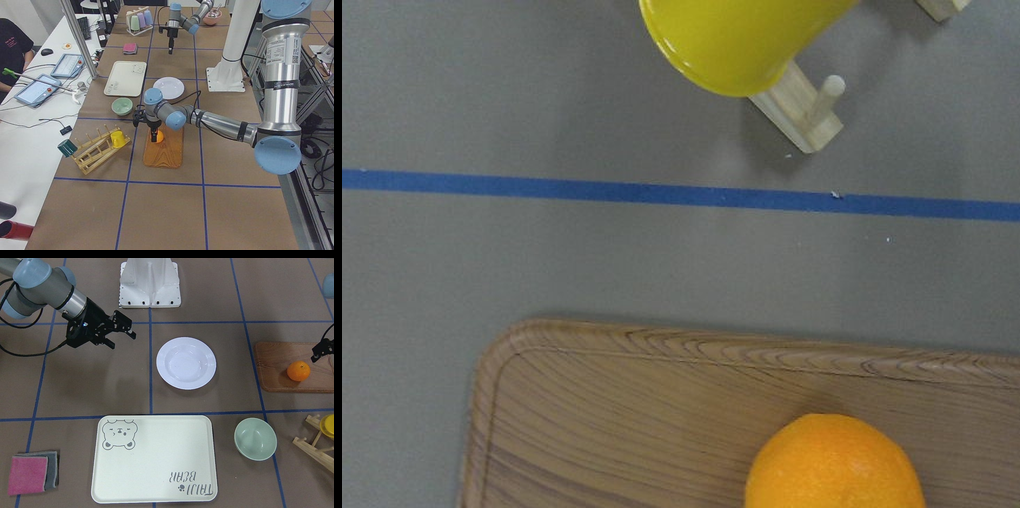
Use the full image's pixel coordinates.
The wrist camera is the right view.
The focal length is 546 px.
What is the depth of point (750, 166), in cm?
28.3
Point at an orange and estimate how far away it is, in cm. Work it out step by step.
Position in the image: (835, 491)
Endpoints: (744, 489), (921, 489)
Size in the image = 921 - 744 = 177 px
Physical size ≈ 7.2 cm
Depth = focal length · physical size / size in the image = 546 · 7.2 / 177 = 22.2 cm
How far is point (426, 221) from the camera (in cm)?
27.6
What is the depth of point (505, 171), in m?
0.28
